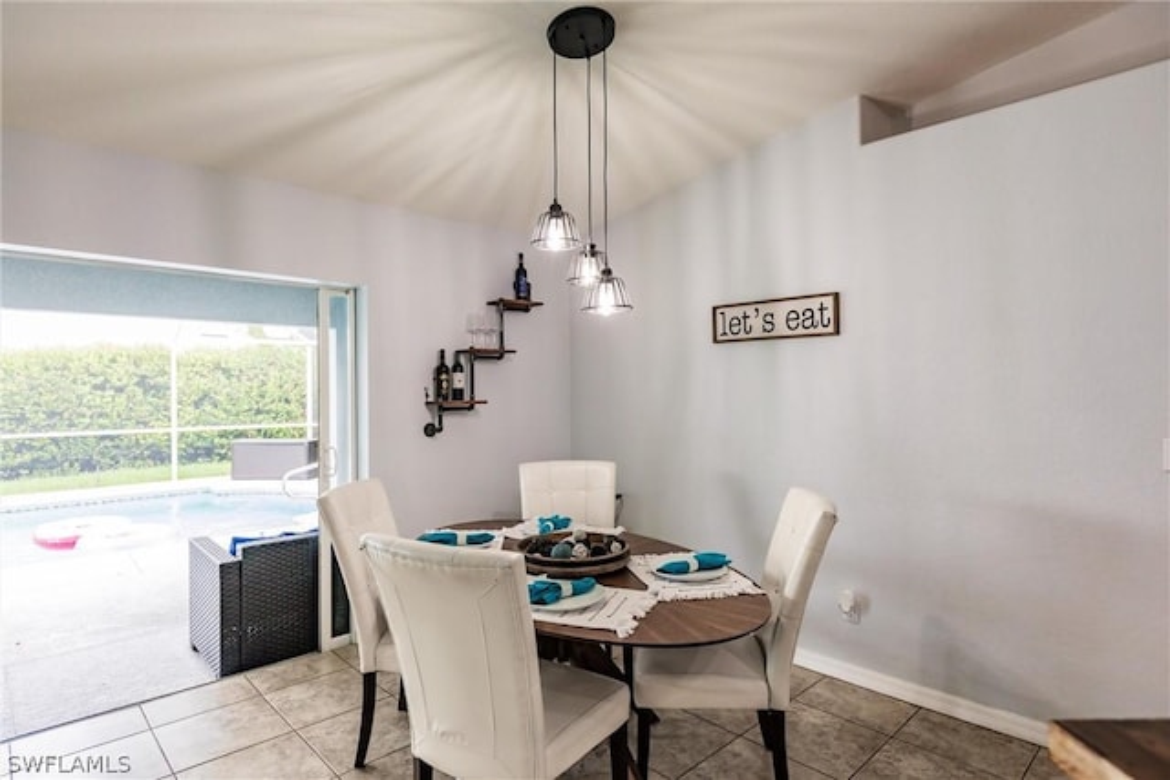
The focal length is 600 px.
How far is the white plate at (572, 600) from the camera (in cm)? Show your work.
Edge pixels: (532, 610), (604, 587)
True size ≈ 22.5 cm
Size in the image = √((604 - 532)² + (610 - 587)²) = 76 px
Depth = focal length × true size / size in the image = 600 × 22.5 / 76 = 177.6 cm
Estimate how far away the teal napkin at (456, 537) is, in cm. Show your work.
Edge pixels: (418, 537), (495, 539)
True size ≈ 31.5 cm
Size in the image = √((495 - 418)² + (539 - 537)²) = 77 px
Depth = focal length × true size / size in the image = 600 × 31.5 / 77 = 245.5 cm
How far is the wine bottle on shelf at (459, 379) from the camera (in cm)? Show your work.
Edge pixels: (458, 352), (459, 400)
True size ≈ 29.3 cm
Size in the image = √((459 - 458)² + (400 - 352)²) = 48 px
Depth = focal length × true size / size in the image = 600 × 29.3 / 48 = 366.2 cm
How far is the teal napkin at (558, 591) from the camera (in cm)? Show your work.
Edge pixels: (527, 590), (595, 589)
True size ≈ 20.6 cm
Size in the image = √((595 - 527)² + (590 - 589)²) = 68 px
Depth = focal length × true size / size in the image = 600 × 20.6 / 68 = 181.8 cm
